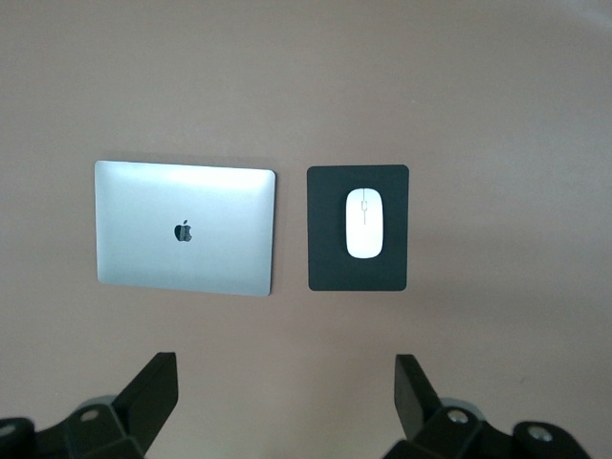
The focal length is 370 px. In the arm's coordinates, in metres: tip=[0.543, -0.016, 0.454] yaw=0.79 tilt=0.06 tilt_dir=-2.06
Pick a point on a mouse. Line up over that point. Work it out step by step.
Mouse: pixel (364, 201)
Spot straight below the gripper: (318, 242)
Error right in the picture ≈ 0.075 m
Error up in the picture ≈ 0.068 m
Picture right, in the arm's axes = (cos(yaw), sin(yaw)) = (cos(0.79), sin(0.79)) = (0.704, 0.710)
Picture up, in the arm's axes = (-sin(yaw), cos(yaw)) = (-0.710, 0.704)
Move = error right × picture right + error up × picture up = 0.075 × (0.704, 0.710) + 0.068 × (-0.710, 0.704) = (0.005, 0.101) m
Target = tip + move = (0.543, -0.016) + (0.005, 0.101) = (0.548, 0.085) m
Distance to move = √(0.005² + 0.101²) = 0.101 m
Lined up already (within 0.02 m)? 0.101 ≥ 0.02, so no
